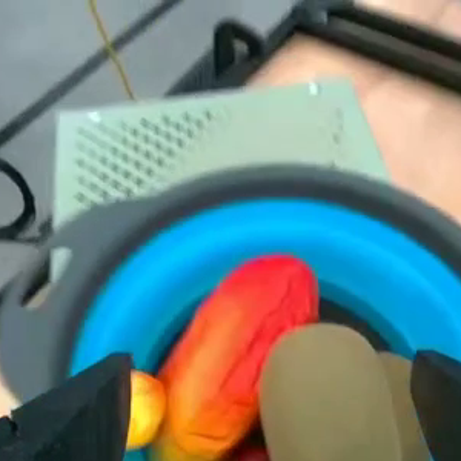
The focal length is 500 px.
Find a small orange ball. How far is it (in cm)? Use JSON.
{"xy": [146, 384], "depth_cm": 20.4}
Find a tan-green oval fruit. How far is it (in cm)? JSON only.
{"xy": [337, 421], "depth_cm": 16.4}
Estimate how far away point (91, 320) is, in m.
0.222
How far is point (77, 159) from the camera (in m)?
0.360
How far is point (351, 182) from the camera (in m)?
0.238
